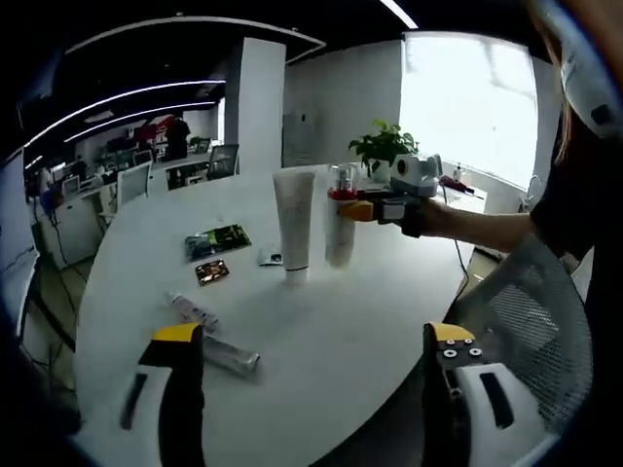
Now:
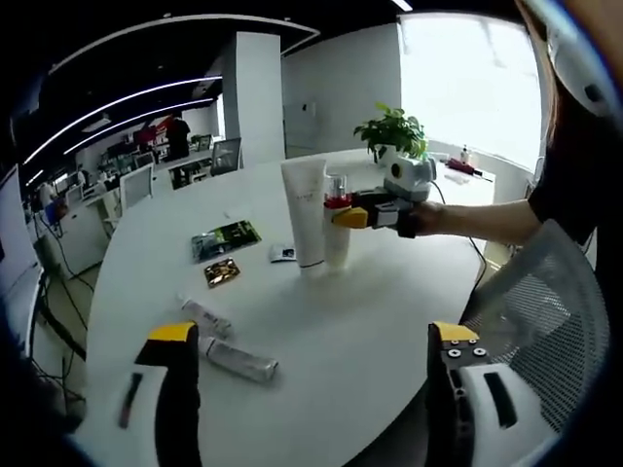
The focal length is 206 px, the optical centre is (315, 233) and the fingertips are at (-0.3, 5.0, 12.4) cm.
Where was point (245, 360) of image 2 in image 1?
[230, 353]
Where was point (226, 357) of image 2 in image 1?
[213, 350]
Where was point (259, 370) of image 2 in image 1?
[242, 363]
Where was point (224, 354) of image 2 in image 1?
[211, 347]
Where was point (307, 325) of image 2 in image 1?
[290, 324]
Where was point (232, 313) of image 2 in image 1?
[219, 310]
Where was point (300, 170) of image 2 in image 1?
[292, 181]
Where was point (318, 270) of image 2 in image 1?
[303, 275]
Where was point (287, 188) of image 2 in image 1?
[278, 197]
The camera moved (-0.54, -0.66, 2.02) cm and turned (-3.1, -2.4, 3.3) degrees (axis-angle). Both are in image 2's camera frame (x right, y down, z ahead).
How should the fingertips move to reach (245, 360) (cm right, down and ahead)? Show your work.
Same point in image 1: (230, 353)
Lens distortion: noticeable, but triangulation still works here
Corrected for the turn = (230, 353) rotated by (3.1, 2.4, -3.3) degrees = (249, 341)
Shift in y = 341 − 360 = -19 px
Pixels from centre = 341 − 233 = 108 px
Depth = (focal length × move down − pixels from centre × move ahead) ÷ shift = (206 × (-0.66) − 108 × 2.02) ÷ (-19) = (-135.96 − 218.16) ÷ (-19) = -354.12 ÷ (-19) = 18.6 cm
Right of the camera ≈ -7.7 cm
Down from the camera ≈ 14.0 cm
From the fingertips = (right, down, depth) − fingertips = (-7.7, 14.0, 18.6) − (-0.3, 5.0, 12.4) = (-7.4, 9.0, 6.2) cm
Between the fingers? no
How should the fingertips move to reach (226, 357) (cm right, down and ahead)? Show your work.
Same point in image 1: (213, 350)
Lens distortion: noticeable, but triangulation still works here
Corrected for the turn = (213, 350) rotated by (3.1, 2.4, -3.3) degrees = (232, 339)
Shift in y = 339 − 357 = -18 px
Pixels from centre = 339 − 233 = 106 px
Depth = (focal length × move down − pixels from centre × move ahead) ÷ shift = (206 × (-0.66) − 106 × 2.02) ÷ (-18) = (-135.96 − 214.12) ÷ (-18) = -350.08 ÷ (-18) = 19.4 cm
Right of the camera ≈ -10.4 cm
Down from the camera ≈ 14.6 cm
From the fingertips = (right, down, depth) − fingertips = (-10.4, 14.6, 19.4) − (-0.3, 5.0, 12.4) = (-10.1, 9.6, 7.0) cm
Between the fingers? no
